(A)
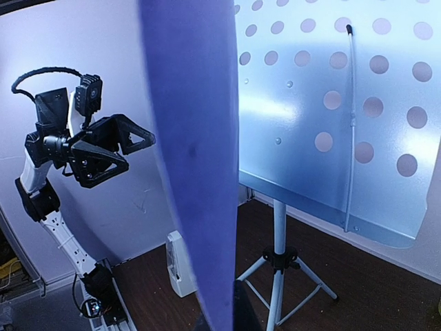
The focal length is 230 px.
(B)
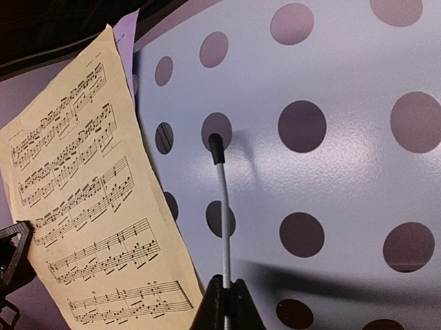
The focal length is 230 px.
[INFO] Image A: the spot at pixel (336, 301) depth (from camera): 51.7 cm
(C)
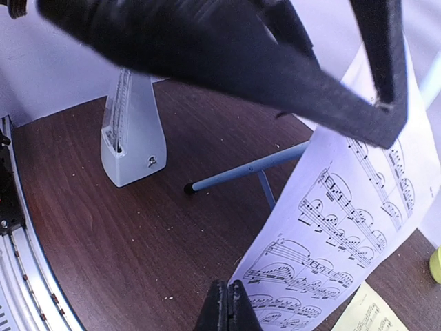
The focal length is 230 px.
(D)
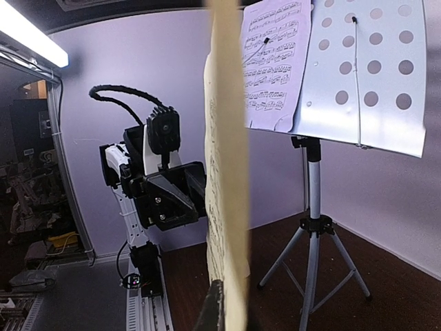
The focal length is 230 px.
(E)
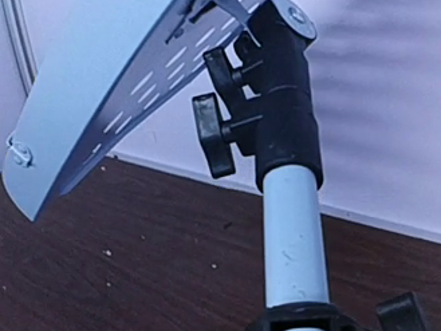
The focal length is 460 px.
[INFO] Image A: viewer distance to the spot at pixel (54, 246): 63.8 cm
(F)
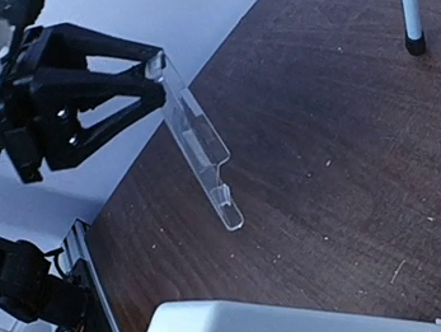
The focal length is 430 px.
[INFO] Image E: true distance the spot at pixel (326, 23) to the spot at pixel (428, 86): 12.8 cm
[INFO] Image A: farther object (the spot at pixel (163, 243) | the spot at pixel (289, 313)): The spot at pixel (163, 243)
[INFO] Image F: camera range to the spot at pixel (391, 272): 27.9 cm
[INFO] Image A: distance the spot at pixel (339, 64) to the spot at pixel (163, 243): 90.6 cm
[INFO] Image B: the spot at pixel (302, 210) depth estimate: 8.1 cm
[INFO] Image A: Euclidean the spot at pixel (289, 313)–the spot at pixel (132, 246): 63.4 cm
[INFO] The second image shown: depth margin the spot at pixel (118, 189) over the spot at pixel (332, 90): 8.6 cm
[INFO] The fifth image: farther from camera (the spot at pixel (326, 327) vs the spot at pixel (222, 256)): The spot at pixel (222, 256)
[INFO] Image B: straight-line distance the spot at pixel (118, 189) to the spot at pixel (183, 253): 6.6 cm
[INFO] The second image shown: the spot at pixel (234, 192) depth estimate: 10.6 cm
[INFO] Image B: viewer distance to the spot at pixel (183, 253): 13.5 cm
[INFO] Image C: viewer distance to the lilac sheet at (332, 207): 11.5 cm
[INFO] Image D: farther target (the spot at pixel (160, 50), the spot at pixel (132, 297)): The spot at pixel (160, 50)
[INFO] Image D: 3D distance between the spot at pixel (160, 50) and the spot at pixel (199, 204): 72.4 cm
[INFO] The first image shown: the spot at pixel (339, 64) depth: 20.0 cm
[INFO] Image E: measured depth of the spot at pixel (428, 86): 42.9 cm
